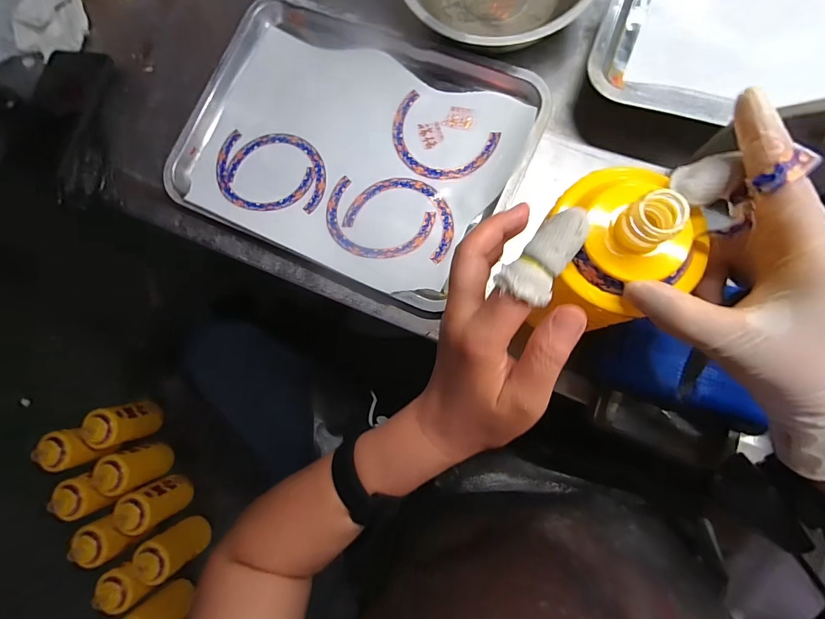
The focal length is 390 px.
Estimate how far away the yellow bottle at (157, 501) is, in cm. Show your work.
Edges: (115, 527), (189, 480)
Physical size ≈ 21.8 cm
Size in the image = √((189 - 115)² + (527 - 480)²) = 88 px
Depth = focal length × physical size / size in the image = 390 × 21.8 / 88 = 96.6 cm
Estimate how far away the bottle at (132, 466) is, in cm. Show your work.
Edges: (93, 485), (171, 448)
Physical size ≈ 21.1 cm
Size in the image = √((171 - 93)² + (485 - 448)²) = 86 px
Depth = focal length × physical size / size in the image = 390 × 21.1 / 86 = 95.7 cm
